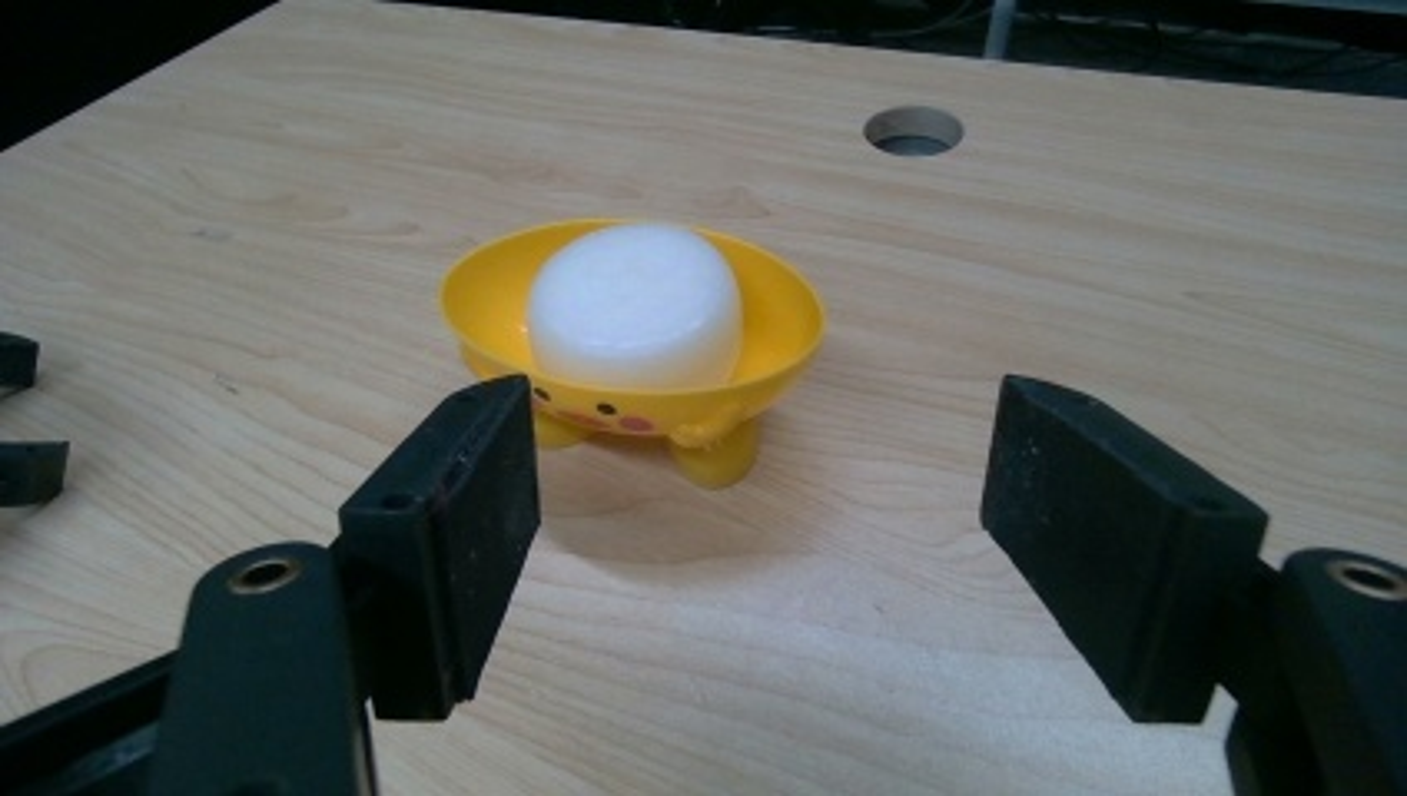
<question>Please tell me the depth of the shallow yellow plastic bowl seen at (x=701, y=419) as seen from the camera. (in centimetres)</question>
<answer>20.5</answer>
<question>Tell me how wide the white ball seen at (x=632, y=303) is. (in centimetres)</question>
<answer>6.2</answer>
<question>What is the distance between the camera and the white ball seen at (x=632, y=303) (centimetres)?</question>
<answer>20.9</answer>
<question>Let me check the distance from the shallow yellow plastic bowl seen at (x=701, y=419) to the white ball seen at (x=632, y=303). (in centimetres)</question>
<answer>3.9</answer>
